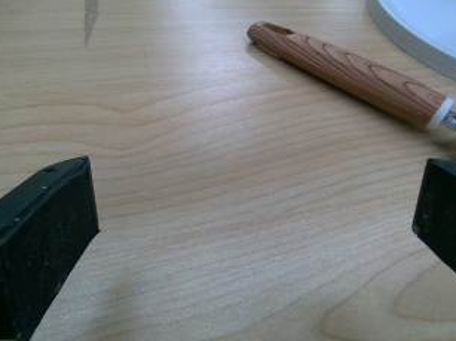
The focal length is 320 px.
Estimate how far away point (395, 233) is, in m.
0.13
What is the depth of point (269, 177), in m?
0.14
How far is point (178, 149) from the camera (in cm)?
15.0
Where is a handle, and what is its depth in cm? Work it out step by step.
Pixel: (379, 85)
Edges: (251, 26), (444, 116)
Size in pixels = sqrt((444 - 251)^2 + (116 - 26)^2) = 213 px
True size: about 12.0 cm
Distance from the camera = focal length * true size / size in pixels = 320 * 12.0 / 213 = 18.0 cm
